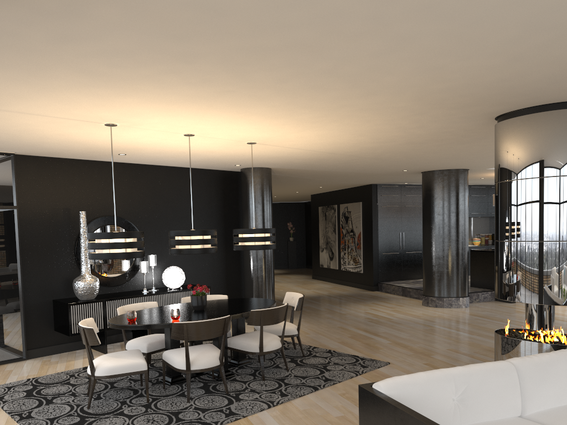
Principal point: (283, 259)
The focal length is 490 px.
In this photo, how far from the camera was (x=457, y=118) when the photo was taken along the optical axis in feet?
16.2

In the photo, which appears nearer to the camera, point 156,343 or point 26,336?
point 156,343

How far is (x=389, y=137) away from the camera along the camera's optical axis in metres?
5.92

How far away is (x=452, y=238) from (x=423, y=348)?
145 inches

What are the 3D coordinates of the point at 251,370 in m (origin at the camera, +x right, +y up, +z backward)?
(-0.38, -1.30, -5.72)

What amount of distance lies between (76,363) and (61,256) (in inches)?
61.4

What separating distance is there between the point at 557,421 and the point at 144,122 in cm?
418

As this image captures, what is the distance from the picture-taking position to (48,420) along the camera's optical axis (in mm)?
4350

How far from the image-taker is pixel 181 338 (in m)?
4.68

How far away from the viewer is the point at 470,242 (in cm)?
1440

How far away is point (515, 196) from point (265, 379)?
125 inches

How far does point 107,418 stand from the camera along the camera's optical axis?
4.37 meters

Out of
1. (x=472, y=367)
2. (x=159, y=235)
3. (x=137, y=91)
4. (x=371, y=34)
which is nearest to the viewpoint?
(x=371, y=34)

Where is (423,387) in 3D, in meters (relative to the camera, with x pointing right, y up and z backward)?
(0.79, -0.73, -2.77)

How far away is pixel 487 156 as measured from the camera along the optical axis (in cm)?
782

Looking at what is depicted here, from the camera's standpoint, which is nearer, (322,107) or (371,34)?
(371,34)

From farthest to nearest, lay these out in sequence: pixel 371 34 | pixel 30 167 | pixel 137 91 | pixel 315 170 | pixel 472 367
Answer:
1. pixel 315 170
2. pixel 30 167
3. pixel 137 91
4. pixel 472 367
5. pixel 371 34

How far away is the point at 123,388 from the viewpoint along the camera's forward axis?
17.1 feet

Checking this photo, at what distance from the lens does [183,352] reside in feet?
16.2

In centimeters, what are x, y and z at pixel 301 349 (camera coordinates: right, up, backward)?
(23, -115, -625)

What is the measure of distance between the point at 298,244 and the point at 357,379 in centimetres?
1498

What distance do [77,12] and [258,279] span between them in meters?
6.41
